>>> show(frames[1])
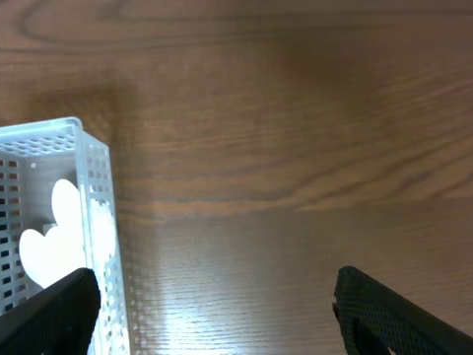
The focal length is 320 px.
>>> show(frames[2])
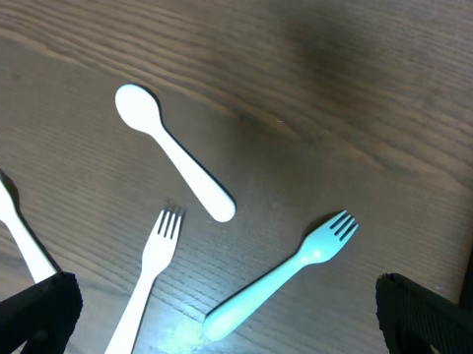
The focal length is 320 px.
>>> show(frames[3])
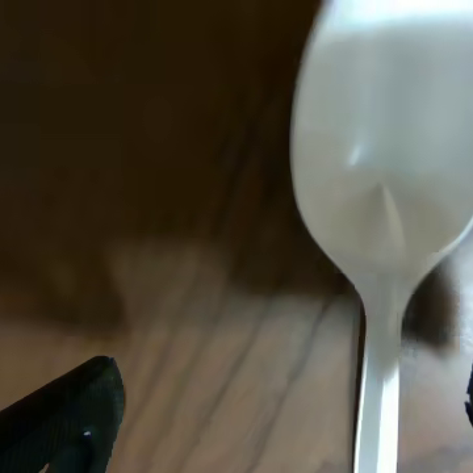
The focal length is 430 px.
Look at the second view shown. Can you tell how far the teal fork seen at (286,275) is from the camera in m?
0.270 m.
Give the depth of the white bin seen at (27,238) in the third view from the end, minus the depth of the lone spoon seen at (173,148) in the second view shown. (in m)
0.048 m.
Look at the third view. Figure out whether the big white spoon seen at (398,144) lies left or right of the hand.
Right.
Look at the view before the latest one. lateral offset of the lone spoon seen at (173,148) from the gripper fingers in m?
Left 0.045 m.
